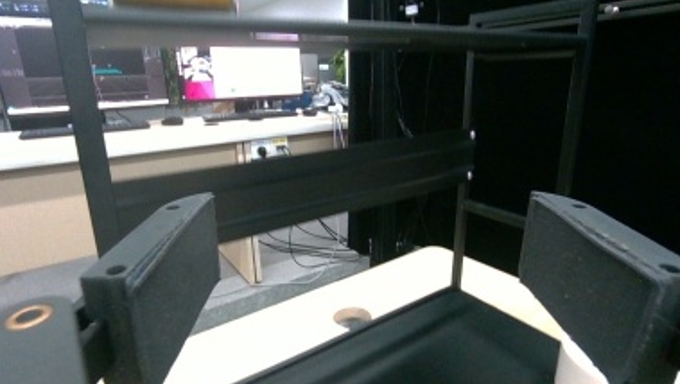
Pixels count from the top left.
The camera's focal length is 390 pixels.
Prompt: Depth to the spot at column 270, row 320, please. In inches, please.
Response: Roughly 18.6in from the viewpoint.

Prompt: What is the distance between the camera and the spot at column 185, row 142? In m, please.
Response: 1.284m or so.

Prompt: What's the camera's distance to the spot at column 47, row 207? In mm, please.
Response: Depth: 1186mm.

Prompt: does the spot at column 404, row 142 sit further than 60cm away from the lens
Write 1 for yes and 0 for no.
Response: 0

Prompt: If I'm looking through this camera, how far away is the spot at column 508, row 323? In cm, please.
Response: 42.0cm.

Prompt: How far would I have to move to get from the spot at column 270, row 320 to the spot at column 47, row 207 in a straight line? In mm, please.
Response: 1087mm

